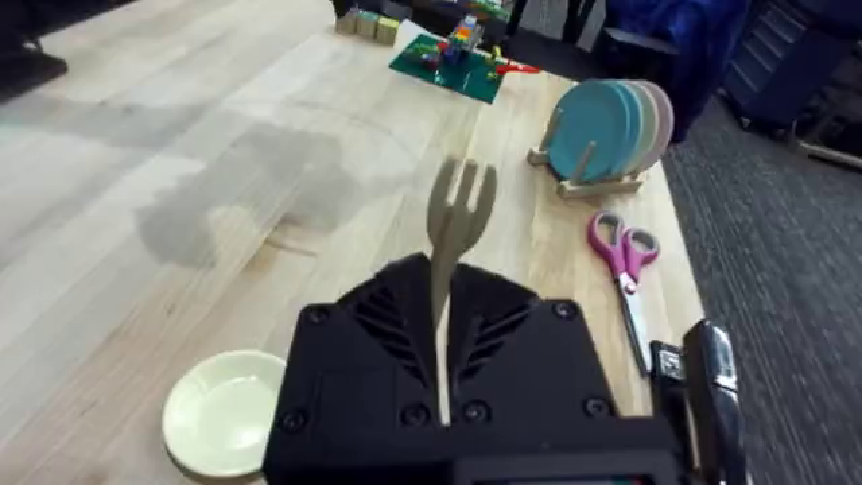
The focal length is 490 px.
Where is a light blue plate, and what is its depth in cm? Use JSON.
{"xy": [594, 119], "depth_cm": 54.5}
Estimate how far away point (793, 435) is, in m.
1.43
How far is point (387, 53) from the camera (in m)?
0.74
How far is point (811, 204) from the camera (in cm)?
256.5
